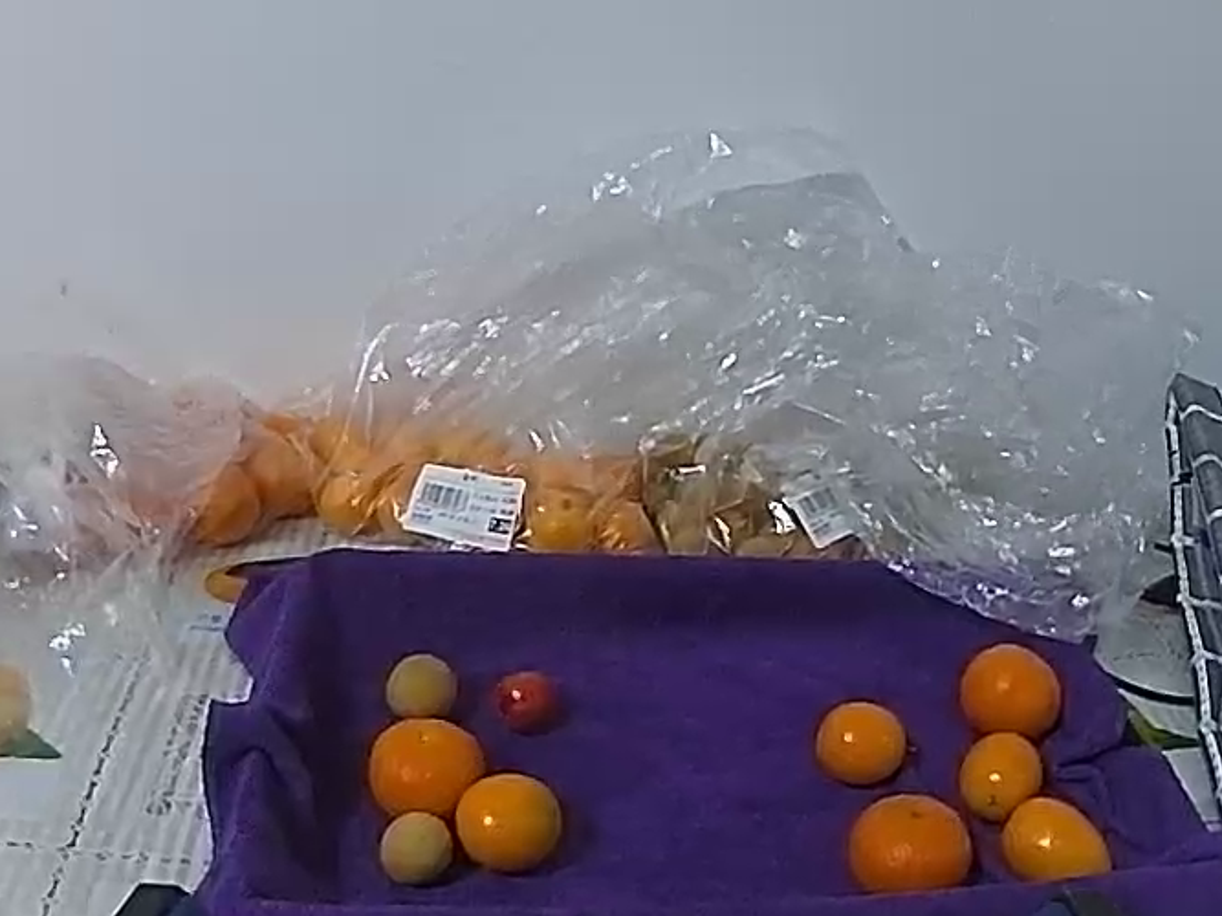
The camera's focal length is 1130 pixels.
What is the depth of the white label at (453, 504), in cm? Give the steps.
True span ≈ 5.7 cm
Edge pixels: (409, 497), (519, 516)
Span in the image = √((519 - 409)² + (516 - 497)²) = 112 px
Distance = focal length · true span / span in the image = 1130 · 5.7 / 112 = 57.5 cm
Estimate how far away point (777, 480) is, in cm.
54.9
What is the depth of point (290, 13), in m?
0.505
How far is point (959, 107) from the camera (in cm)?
56.2
